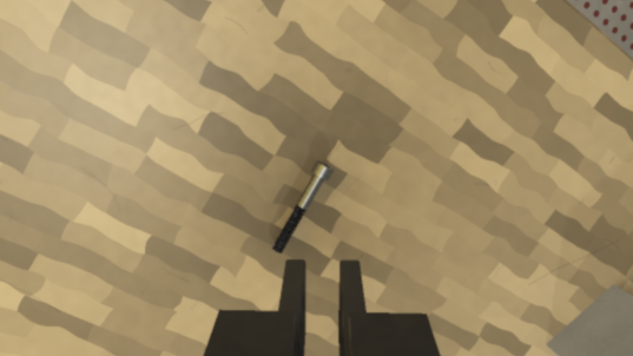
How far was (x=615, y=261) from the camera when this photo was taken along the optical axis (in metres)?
0.254

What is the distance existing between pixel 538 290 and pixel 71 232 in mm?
205

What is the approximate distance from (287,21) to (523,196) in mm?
127

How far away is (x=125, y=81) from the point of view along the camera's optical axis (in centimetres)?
18.4

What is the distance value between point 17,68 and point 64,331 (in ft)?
0.329

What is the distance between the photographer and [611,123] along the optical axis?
23.3 cm

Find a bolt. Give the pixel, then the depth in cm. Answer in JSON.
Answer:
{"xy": [303, 204], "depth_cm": 20.4}

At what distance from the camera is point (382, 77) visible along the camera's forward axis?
0.205 m

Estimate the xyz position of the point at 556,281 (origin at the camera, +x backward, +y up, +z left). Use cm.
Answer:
(-25.0, -4.8, -11.3)

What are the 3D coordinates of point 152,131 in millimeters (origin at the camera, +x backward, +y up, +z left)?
(-191, 17, 60)

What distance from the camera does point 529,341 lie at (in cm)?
25.6

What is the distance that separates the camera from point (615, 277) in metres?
0.257

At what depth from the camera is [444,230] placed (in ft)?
0.751

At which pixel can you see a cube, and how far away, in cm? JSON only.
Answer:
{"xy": [621, 349], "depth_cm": 23.2}

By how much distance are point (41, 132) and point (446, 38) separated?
0.153m

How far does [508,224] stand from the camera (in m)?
0.235
